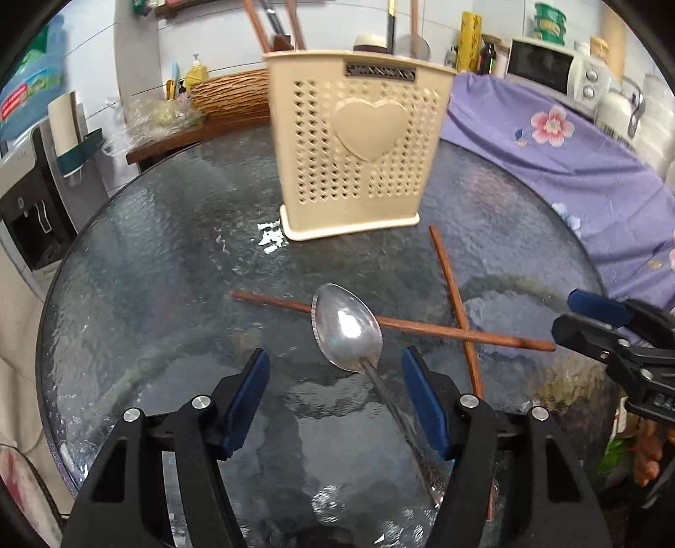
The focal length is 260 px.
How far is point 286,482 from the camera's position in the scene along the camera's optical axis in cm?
10.4

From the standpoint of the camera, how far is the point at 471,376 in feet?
0.47

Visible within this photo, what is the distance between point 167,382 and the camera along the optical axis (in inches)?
5.29

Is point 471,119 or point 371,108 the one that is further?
point 471,119

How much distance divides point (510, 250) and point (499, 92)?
2.890 feet

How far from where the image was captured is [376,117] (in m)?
0.15

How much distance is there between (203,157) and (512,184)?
0.56m

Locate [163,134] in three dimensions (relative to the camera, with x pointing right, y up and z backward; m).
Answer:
(-0.527, 0.453, -0.554)

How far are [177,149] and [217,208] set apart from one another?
0.56m

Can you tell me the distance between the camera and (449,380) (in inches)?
3.38

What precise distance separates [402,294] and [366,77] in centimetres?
15.8

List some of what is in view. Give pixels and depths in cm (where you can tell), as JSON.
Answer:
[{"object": "round glass table", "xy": [169, 252]}, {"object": "steel spoon", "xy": [346, 329], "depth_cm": 14.2}, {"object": "microwave", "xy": [548, 68]}]

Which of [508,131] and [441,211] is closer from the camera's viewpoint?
[441,211]

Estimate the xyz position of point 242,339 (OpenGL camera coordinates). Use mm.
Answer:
(-62, -37, -160)

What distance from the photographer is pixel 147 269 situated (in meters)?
0.20

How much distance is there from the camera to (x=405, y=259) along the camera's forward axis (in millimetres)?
215

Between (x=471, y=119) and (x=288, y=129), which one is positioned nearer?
(x=288, y=129)

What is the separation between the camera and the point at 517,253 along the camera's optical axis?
231 mm
